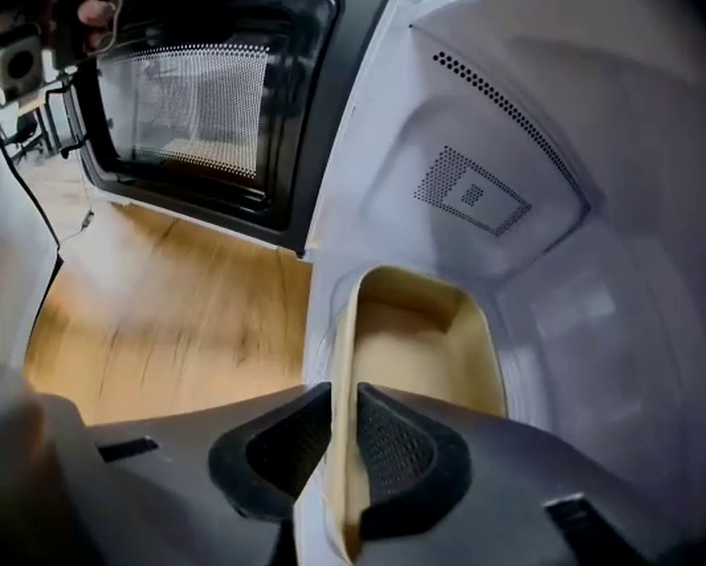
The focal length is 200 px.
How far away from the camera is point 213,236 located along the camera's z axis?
20.8 cm

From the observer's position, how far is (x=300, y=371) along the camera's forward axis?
0.572ft

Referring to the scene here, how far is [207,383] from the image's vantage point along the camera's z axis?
14.0 centimetres

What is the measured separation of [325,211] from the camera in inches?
6.50

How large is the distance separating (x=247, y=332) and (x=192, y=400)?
8.0 centimetres

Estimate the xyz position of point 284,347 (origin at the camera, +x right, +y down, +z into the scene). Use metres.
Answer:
(-0.066, 0.063, 0.181)

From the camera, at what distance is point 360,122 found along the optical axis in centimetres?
10.5

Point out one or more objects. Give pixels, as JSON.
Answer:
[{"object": "beige container", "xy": [432, 354]}]

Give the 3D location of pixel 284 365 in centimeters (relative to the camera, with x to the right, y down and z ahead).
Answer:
(-6.4, 7.7, 17.3)

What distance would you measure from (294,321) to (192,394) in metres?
0.118

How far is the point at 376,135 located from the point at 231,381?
22.1cm

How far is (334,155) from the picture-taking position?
126 millimetres

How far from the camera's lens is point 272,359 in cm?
17.2

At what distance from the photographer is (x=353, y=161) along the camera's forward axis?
127mm

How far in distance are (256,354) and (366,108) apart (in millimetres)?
209
